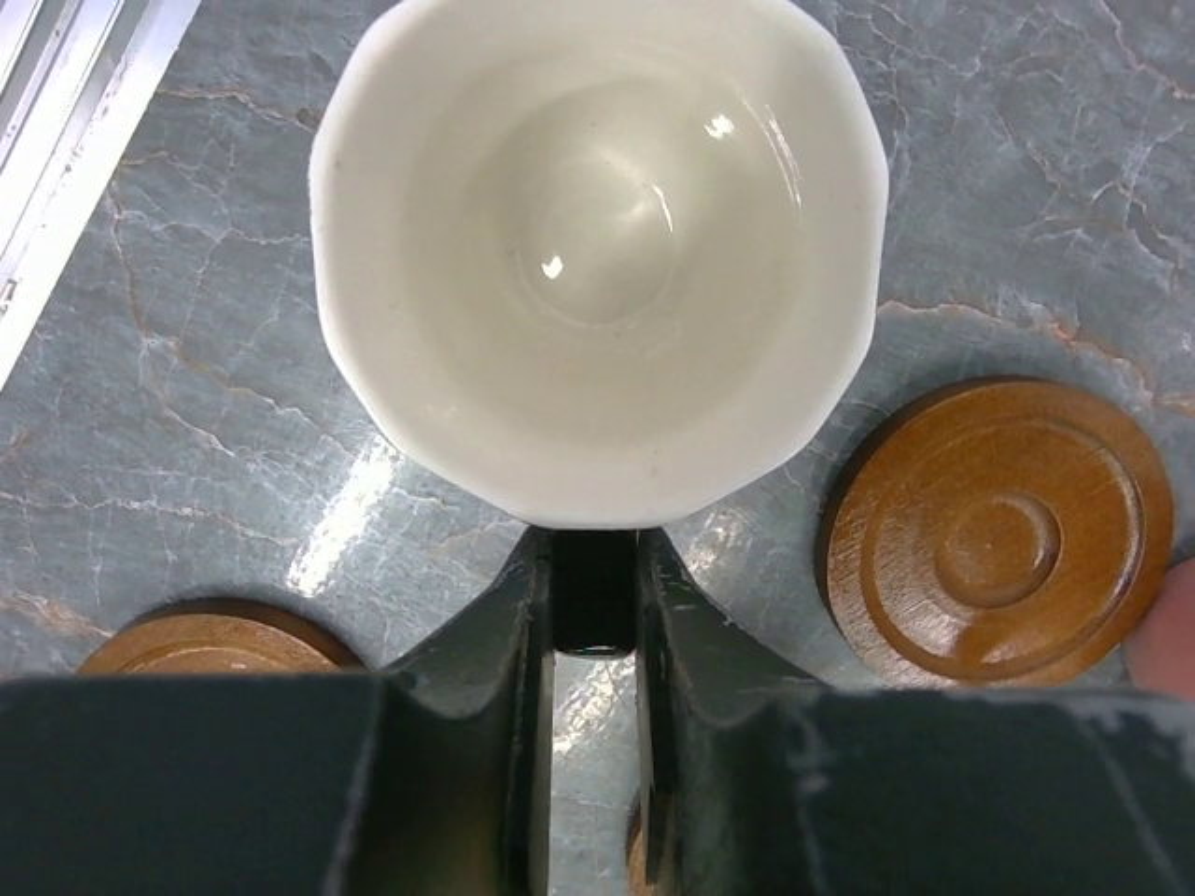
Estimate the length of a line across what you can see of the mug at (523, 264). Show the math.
Physical size ≈ 8.3 cm
Edges: (314, 264), (878, 264)
Size in pixels = 878 - 314 = 564 px
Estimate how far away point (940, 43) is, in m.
0.201
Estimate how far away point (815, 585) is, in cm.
24.3
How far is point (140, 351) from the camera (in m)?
0.218
